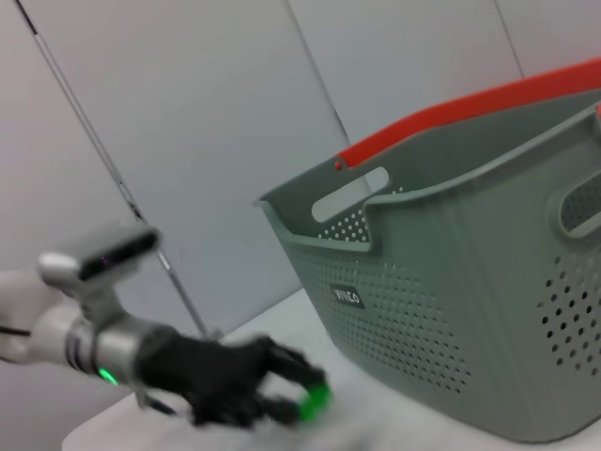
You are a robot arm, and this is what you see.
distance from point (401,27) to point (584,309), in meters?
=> 0.470
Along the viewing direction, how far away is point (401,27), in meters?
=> 0.715
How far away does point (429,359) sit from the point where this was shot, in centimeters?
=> 42.2
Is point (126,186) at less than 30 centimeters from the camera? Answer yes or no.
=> No
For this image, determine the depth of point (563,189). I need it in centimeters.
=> 33.5
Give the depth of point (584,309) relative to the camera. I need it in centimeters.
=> 35.7
